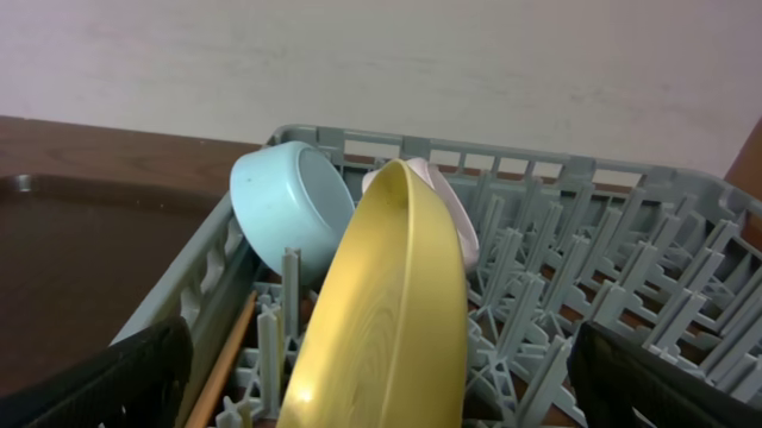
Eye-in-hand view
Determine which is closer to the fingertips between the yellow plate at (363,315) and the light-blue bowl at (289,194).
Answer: The yellow plate
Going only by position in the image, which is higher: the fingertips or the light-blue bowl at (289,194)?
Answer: The light-blue bowl at (289,194)
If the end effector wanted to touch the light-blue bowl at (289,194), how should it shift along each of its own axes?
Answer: Left: 6.2 cm, down: 2.9 cm, forward: 17.8 cm
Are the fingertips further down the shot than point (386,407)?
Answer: No
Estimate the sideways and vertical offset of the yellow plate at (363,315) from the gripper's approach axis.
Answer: Left: 0.8 cm, down: 6.2 cm
